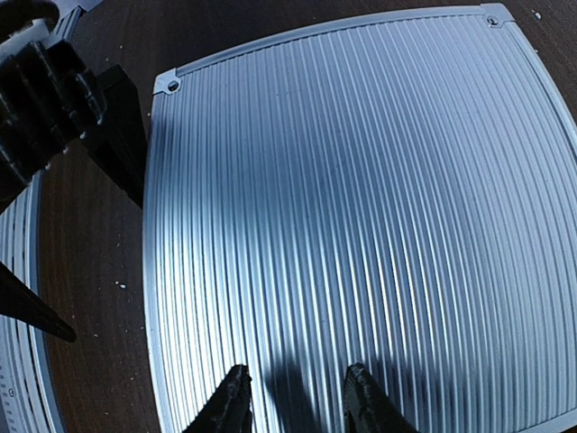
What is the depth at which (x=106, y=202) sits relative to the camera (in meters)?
0.219

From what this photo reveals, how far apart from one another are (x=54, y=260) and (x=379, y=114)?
0.291m

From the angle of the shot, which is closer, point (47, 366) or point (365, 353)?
point (365, 353)

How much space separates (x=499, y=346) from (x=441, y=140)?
7.8cm

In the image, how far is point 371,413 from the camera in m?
0.062

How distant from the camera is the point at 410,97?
0.365 feet

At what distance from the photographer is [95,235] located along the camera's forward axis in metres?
0.214

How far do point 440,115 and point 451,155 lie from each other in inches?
0.69

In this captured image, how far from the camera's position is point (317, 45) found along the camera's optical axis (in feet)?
0.420

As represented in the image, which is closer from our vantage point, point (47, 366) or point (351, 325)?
point (351, 325)

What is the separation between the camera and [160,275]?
0.388ft

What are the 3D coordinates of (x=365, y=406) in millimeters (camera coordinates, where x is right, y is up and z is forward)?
(19, -50, 67)

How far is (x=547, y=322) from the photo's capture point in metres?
0.078

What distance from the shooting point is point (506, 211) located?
0.092 metres

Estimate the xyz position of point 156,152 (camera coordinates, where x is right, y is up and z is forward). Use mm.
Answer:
(-65, 29, 134)

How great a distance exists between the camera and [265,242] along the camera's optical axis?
0.110m

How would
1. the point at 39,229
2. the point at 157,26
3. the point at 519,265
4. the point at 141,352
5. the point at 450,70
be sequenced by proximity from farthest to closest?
1. the point at 157,26
2. the point at 39,229
3. the point at 141,352
4. the point at 450,70
5. the point at 519,265

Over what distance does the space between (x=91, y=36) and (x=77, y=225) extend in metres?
0.288

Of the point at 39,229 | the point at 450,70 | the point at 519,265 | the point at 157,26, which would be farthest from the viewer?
the point at 157,26

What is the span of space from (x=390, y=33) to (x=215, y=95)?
0.088 metres

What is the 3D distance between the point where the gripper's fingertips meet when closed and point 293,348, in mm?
11

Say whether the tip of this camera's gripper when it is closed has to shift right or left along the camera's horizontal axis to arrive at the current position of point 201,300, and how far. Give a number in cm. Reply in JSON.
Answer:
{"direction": "left", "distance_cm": 3.7}

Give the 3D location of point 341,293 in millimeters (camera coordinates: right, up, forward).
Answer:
(16, -27, 100)

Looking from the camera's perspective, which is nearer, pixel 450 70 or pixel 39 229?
pixel 450 70

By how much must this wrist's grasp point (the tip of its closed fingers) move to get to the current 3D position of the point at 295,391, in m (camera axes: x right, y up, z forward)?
(-0.001, -0.007, 0.003)

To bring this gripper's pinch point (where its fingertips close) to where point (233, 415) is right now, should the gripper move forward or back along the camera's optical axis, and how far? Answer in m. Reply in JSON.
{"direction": "back", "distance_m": 0.021}

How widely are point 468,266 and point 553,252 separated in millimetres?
37
